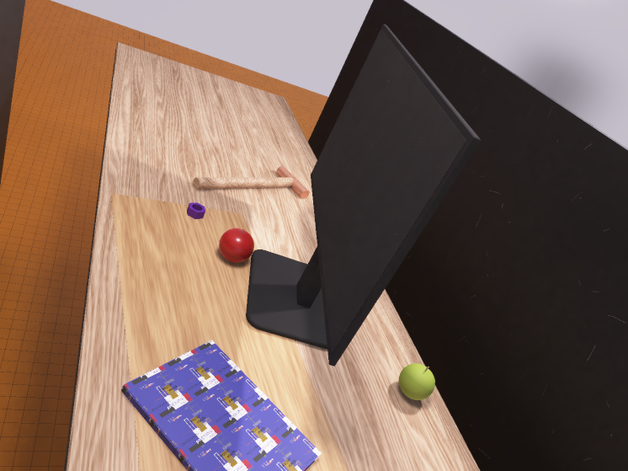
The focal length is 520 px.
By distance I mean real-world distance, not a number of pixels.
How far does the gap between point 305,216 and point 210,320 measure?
467mm

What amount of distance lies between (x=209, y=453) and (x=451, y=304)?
702 mm

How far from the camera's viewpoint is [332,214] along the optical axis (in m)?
0.860

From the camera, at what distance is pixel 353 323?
63.2cm

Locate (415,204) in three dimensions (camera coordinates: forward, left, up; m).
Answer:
(0.574, -0.113, 0.035)

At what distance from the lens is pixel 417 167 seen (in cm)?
60.0

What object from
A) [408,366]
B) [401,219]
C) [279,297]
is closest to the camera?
[401,219]

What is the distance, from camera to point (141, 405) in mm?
632

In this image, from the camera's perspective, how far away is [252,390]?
72.3 cm

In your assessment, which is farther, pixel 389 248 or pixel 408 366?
pixel 408 366

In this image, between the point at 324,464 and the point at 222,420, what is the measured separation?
150 mm

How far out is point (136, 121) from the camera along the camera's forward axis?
4.111 feet

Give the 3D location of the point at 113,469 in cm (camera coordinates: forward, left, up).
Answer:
(56.9, 22.1, -25.8)

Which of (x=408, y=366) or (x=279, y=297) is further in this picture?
(x=279, y=297)

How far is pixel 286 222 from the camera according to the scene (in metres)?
1.167

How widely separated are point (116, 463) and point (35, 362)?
4.235ft

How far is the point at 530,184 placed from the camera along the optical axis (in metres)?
1.025

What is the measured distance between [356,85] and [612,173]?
476mm

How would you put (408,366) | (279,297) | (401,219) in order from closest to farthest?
(401,219)
(408,366)
(279,297)

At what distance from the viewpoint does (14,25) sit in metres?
1.418

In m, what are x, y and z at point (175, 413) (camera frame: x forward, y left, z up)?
(0.644, 0.173, -0.222)

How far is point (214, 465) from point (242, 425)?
7.0cm
